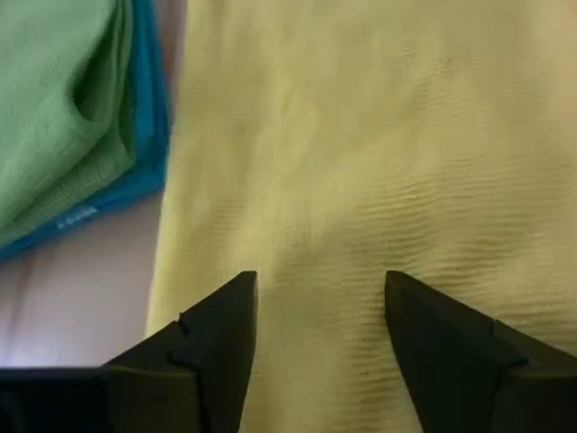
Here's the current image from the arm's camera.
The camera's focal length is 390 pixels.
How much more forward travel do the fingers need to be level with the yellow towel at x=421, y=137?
approximately 3.5 cm
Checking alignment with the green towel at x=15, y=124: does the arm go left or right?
left
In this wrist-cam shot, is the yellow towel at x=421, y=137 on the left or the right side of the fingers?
right
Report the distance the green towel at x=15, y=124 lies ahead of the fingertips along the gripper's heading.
approximately 7.0 cm
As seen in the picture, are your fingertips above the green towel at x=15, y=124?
no
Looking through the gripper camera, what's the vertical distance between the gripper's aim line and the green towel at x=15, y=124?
3.8 cm up
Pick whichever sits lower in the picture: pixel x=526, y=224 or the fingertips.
the fingertips
